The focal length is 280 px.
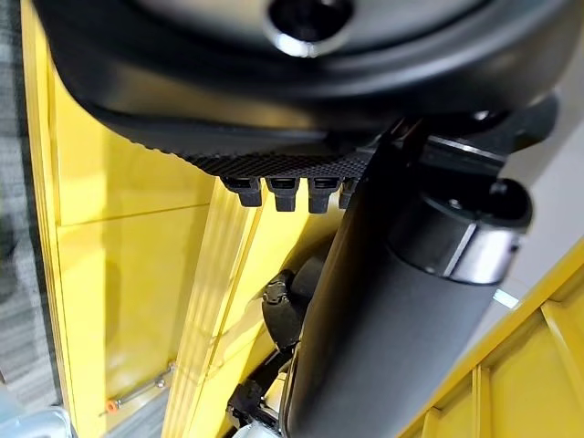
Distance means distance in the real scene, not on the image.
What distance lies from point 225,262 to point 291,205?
146mm

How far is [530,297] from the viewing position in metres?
0.510

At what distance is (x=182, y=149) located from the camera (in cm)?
6.2

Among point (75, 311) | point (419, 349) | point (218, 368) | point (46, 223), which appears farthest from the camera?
point (75, 311)

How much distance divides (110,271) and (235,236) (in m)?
0.556

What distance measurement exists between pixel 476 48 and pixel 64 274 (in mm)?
739

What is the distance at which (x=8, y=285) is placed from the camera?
663mm

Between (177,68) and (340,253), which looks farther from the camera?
(340,253)

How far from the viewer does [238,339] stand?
0.393 m

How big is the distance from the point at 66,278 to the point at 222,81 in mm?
719

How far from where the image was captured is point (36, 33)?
343 millimetres

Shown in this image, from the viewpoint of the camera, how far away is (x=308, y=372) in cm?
8.0

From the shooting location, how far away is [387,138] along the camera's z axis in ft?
0.190

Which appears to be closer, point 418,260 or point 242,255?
point 418,260

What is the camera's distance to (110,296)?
0.679 metres

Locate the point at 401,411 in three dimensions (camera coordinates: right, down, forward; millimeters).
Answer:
(24, 46, 71)

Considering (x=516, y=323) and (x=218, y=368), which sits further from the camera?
(x=516, y=323)

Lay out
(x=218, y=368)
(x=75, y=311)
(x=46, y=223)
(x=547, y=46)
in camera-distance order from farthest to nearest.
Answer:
(x=75, y=311) > (x=46, y=223) > (x=218, y=368) > (x=547, y=46)

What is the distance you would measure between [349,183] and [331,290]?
0.244ft

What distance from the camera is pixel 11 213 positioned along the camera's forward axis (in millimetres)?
597

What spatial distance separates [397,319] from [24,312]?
104.6 centimetres

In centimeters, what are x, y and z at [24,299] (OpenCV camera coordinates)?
(-74.7, 17.9, 71.0)

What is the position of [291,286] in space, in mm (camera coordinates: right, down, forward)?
(-20, 72, 356)
